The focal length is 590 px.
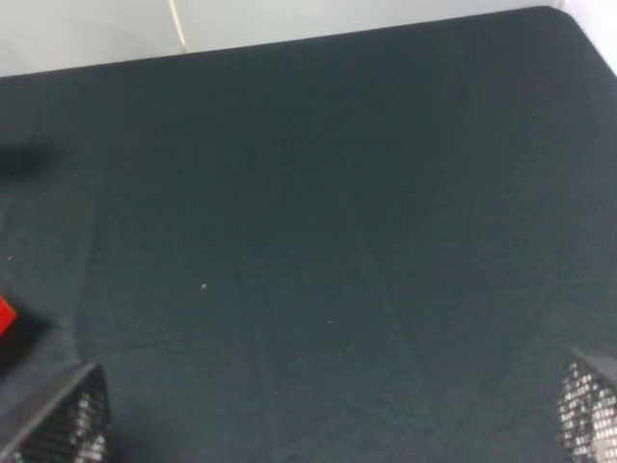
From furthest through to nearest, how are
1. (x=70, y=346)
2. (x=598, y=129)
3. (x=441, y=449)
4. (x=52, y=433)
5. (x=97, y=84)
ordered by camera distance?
(x=97, y=84) → (x=598, y=129) → (x=70, y=346) → (x=441, y=449) → (x=52, y=433)

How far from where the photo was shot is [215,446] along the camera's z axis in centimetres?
37.8

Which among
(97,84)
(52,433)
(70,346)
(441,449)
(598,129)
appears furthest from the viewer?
(97,84)

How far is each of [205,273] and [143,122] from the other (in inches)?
8.34

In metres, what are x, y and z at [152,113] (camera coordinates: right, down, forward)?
(-0.162, -0.122, 0.607)

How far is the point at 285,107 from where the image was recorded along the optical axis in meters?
0.60

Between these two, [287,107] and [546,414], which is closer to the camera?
[546,414]

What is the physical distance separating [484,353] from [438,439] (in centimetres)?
7.1

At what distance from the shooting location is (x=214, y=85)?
0.63 m

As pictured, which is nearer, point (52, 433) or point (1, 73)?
point (52, 433)

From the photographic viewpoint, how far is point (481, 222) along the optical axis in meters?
0.48

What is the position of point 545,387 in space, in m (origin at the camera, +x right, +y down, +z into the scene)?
(0.154, 0.102, 0.388)

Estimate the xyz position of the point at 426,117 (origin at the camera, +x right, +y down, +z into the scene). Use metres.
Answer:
(0.113, -0.112, 0.572)

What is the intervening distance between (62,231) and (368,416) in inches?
11.99

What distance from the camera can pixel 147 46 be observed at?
668mm

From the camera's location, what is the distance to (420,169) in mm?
526

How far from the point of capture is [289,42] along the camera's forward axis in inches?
26.52

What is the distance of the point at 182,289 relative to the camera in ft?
1.51

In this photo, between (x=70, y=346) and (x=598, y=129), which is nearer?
(x=70, y=346)

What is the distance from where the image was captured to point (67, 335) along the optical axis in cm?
43.9

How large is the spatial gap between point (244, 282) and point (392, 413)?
0.499 feet

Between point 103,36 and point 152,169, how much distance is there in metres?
0.20

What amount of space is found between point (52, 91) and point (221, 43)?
0.626 feet
